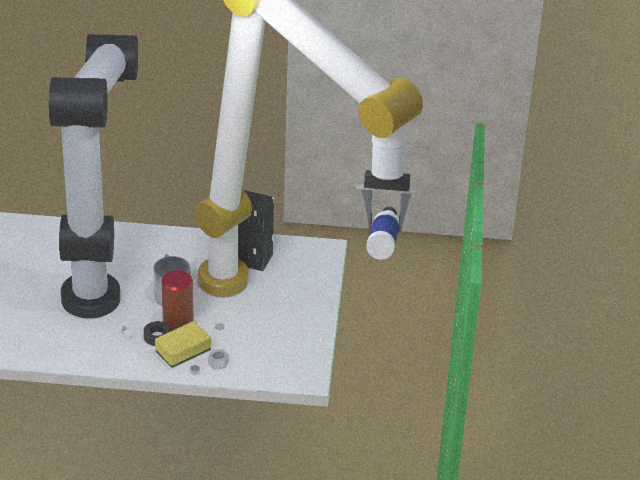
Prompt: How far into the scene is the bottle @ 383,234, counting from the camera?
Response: Roughly 3.30 m.

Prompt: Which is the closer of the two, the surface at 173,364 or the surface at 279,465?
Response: The surface at 173,364.

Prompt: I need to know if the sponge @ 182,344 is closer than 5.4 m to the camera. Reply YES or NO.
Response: YES.

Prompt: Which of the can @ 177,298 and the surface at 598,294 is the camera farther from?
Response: The surface at 598,294.

